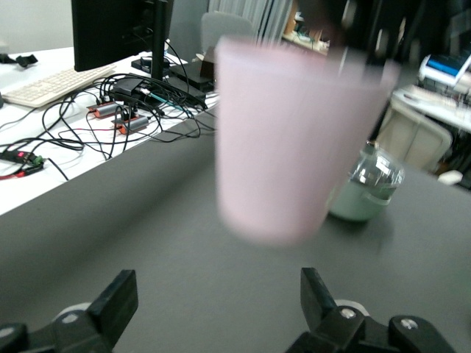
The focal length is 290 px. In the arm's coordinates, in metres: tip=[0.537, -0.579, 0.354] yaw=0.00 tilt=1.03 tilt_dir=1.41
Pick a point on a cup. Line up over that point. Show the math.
Cup: pixel (287, 140)
Going straight down, the gripper lands: below the picture
Error right in the picture ≈ 0.022 m
Error up in the picture ≈ 0.049 m
Picture right, in the arm's axes = (cos(yaw), sin(yaw)) = (cos(0.00), sin(0.00)) = (1.000, 0.000)
Picture up, in the arm's axes = (-sin(yaw), cos(yaw)) = (0.000, 1.000)
Move = error right × picture right + error up × picture up = 0.022 × (1.000, 0.000) + 0.049 × (0.000, 1.000) = (0.022, 0.049) m
Target = tip + move = (0.537, -0.579) + (0.022, 0.049) = (0.559, -0.530) m
Distance to move = √(0.022² + 0.049²) = 0.054 m
Lined up to begin with (within 0.02 m)? 0.054 ≥ 0.02, so no
